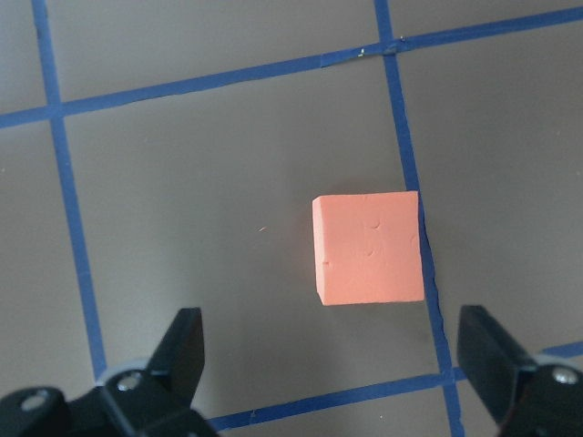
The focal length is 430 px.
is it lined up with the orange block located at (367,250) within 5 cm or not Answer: Yes.
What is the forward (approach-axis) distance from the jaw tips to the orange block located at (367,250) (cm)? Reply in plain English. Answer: Around 8.6 cm forward.
